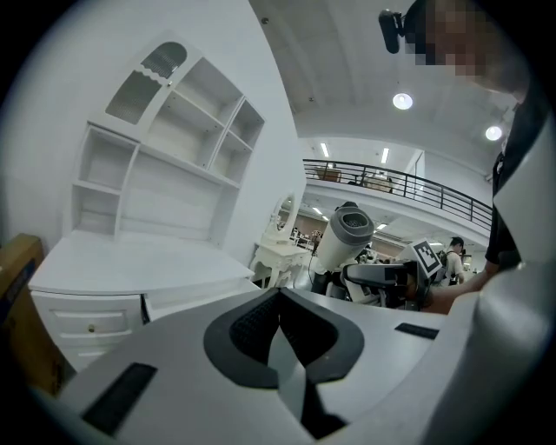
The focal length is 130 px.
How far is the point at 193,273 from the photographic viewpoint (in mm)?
536

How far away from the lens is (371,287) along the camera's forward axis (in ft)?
0.54

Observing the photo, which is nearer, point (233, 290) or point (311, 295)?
point (311, 295)

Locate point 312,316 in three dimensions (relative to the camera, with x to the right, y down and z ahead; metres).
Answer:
(0.021, 0.056, 0.067)

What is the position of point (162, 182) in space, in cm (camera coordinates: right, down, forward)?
(-76.9, -27.1, 69.4)

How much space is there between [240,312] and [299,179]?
238.9 centimetres

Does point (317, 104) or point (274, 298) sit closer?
point (274, 298)

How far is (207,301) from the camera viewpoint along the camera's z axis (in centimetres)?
56.1

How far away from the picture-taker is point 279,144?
155.2cm

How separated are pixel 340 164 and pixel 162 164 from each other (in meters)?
5.13

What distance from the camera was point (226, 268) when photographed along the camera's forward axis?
726 millimetres

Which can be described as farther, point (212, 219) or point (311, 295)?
point (212, 219)

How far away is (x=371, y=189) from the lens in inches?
135.35

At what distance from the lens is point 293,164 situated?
6.427 feet

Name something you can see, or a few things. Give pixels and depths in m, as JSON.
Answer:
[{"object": "dryer", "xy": [345, 236], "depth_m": 0.179}]

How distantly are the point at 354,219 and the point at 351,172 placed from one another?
196.03 inches

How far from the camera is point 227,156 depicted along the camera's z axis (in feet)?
3.43

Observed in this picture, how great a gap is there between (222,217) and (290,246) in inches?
53.56
